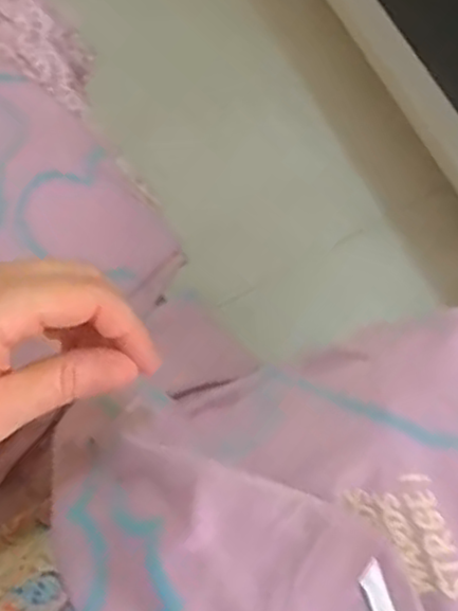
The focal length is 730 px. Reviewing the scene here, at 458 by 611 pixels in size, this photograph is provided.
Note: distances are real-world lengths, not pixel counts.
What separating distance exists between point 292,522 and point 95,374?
106mm

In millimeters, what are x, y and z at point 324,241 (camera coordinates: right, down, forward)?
(125, -84, 929)

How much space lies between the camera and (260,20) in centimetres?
107.7

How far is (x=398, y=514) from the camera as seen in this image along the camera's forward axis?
32.8 centimetres

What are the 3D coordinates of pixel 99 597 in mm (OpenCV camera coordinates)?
(-56, 128, 342)

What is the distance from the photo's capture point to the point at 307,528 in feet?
1.055

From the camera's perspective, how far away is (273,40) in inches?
42.49

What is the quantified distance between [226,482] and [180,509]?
0.024m

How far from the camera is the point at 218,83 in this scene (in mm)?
1100

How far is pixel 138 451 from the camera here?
34.3cm

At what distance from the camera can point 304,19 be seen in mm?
1058

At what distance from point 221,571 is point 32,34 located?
1.527 ft

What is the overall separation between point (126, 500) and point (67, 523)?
44 millimetres

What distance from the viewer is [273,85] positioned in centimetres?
108.1

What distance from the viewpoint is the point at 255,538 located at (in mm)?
323

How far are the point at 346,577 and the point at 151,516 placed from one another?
0.091 meters

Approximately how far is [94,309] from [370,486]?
146mm

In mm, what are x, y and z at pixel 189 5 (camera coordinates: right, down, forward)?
(-58, -453, 1069)
